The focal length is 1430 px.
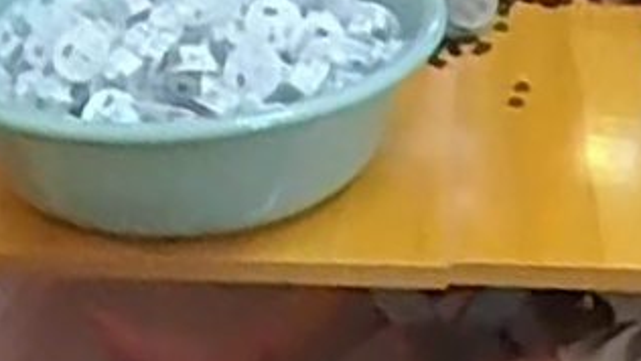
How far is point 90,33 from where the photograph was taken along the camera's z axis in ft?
2.62

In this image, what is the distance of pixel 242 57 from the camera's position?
773 millimetres

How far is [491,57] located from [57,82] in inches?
12.27

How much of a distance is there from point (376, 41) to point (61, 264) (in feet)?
0.71

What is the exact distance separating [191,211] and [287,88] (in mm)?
90

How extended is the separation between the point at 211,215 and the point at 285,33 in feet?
0.36

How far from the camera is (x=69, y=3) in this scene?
84.6 centimetres

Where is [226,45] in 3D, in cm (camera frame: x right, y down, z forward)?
(-5.1, -7.3, 77.5)

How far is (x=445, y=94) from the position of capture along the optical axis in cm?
94.6

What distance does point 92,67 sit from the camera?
0.79m

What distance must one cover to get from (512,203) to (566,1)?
163 mm

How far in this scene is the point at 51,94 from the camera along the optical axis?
77.6cm

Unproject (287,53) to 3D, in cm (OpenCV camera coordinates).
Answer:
(-1.9, -6.9, 78.3)

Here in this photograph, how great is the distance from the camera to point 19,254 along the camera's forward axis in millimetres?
789

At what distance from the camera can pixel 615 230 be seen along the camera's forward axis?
961mm

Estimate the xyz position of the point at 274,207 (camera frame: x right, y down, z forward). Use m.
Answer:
(-0.026, 0.015, 0.805)

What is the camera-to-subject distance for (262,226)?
81.3 centimetres

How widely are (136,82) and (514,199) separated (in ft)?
1.01
